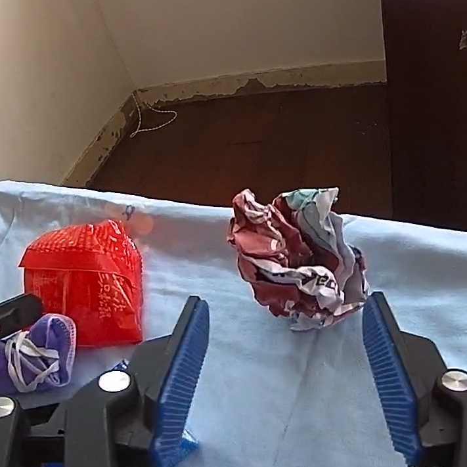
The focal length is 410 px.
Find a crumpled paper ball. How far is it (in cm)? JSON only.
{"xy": [297, 266], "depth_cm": 17.0}
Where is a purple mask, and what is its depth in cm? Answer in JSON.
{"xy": [34, 358], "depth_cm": 18.6}
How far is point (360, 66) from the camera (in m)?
1.20
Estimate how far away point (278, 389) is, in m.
0.18
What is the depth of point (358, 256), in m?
0.17
